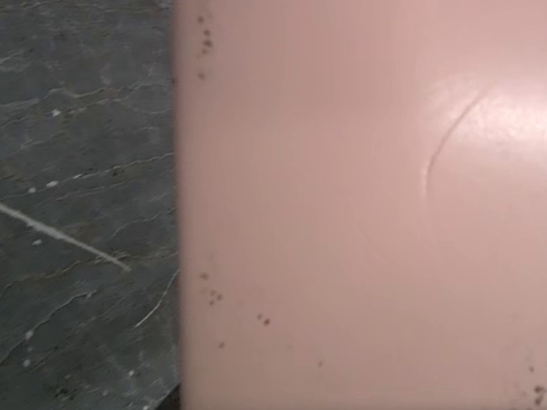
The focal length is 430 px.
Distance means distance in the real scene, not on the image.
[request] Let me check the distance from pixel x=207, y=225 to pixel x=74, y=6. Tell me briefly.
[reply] About 24.4 cm, straight-line.
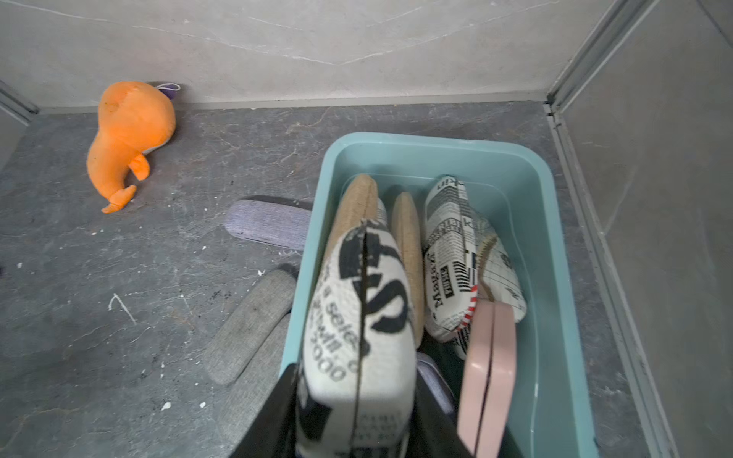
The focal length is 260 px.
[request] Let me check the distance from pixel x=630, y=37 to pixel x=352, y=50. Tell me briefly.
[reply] About 43.6 cm, straight-line.
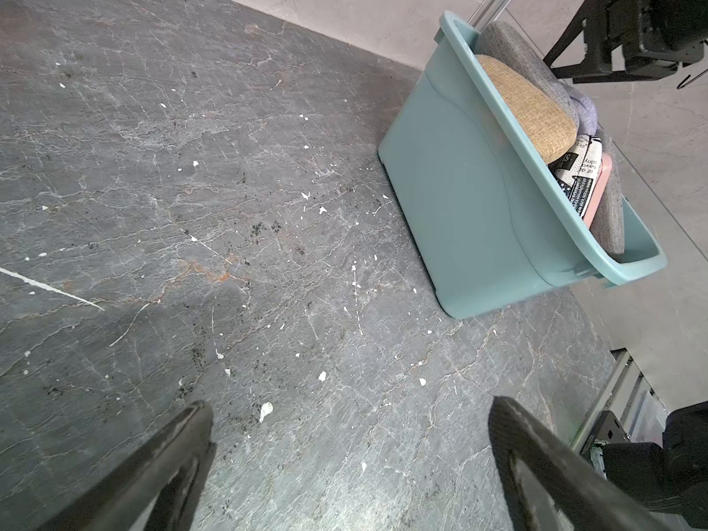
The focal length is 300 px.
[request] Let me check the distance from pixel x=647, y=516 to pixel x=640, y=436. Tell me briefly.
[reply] About 60.8 cm, straight-line.
